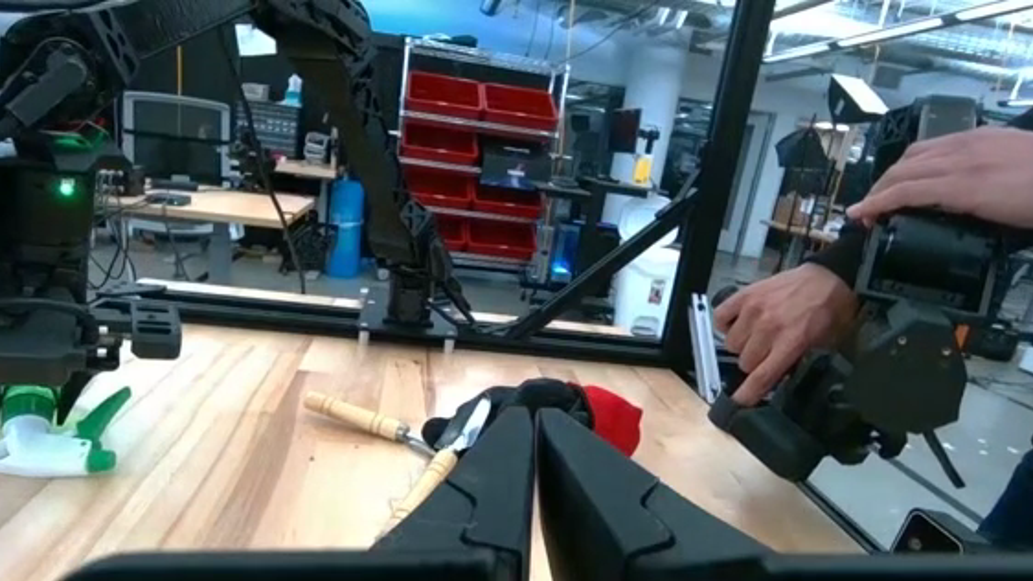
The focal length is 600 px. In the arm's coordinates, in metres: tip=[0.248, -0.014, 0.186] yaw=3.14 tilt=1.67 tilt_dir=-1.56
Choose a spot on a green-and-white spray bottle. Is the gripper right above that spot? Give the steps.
Green-and-white spray bottle: pixel (39, 451)
Spot straight below the gripper: below the image
Offset right in the image: about -0.290 m
Offset up in the image: about 0.269 m
Image right, in the arm's axes = (cos(yaw), sin(yaw)) = (cos(3.14), sin(3.14)) = (-1.000, 0.002)
Image up, in the arm's axes = (-sin(yaw), cos(yaw)) = (-0.002, -1.000)
Move = offset right * image right + offset up * image up = -0.290 * (-1.000, 0.002) + 0.269 * (-0.002, -1.000) = (0.289, -0.270) m
Goal = tip + move = (0.248, -0.014) + (0.289, -0.270) = (0.537, -0.284) m
Length of the move = sqrt(0.289^2 + (-0.270)^2) = 0.396 m
Lined up (within 0.02 m)? 0.396 >= 0.02, so no
